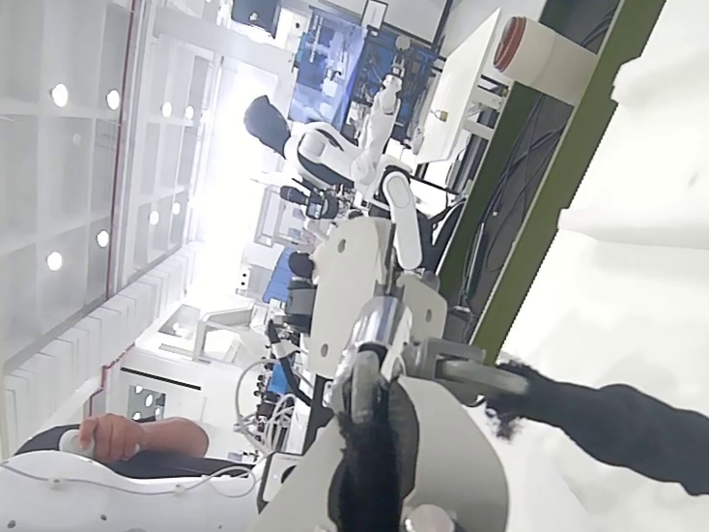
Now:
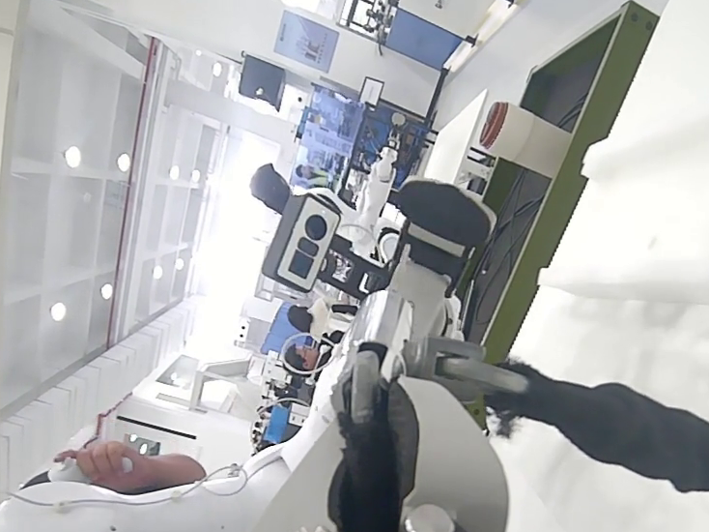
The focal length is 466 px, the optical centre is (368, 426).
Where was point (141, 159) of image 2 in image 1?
[131, 95]
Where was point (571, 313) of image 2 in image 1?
[595, 262]
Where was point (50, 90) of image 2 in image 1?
[32, 23]
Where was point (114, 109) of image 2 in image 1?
[100, 41]
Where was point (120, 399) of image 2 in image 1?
[123, 350]
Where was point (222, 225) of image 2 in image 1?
[219, 166]
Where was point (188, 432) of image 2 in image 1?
[193, 383]
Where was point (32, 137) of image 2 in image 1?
[16, 75]
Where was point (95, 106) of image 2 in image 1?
[80, 39]
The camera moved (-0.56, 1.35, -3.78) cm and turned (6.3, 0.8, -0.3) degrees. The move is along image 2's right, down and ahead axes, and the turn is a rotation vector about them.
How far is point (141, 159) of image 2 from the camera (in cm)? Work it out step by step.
Match in image 1: (131, 95)
Lens distortion: too large to triangulate
Depth by eye ≈ 597.9 cm
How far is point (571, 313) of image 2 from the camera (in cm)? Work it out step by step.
Match in image 1: (595, 262)
Lens distortion: small
Without the rotation = (595, 262) rotated by (-6.3, -0.8, 0.3) degrees = (581, 320)
Disparity in x = 581 - 571 = 10 px
Pixels from centre = 581 - 368 = 213 px
Depth = (focal length × move right - pixels from centre × move ahead) / disparity = (466 × (-0.56) - 213 × (-3.78)) / 10 = (-260.96 - (-805.14)) / 10 = 544.18 / 10 = 54.4 cm
